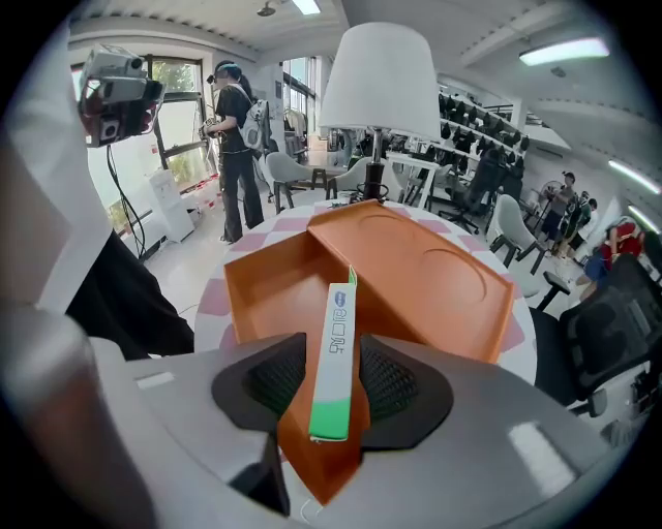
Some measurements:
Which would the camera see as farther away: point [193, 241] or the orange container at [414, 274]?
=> Point [193, 241].
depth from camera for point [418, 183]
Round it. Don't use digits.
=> One hundred ninety-eight centimetres.
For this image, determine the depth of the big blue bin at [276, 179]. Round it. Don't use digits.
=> Big blue bin not visible.
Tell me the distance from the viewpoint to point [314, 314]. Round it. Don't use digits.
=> Eighteen centimetres.
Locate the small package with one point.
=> [336, 332]
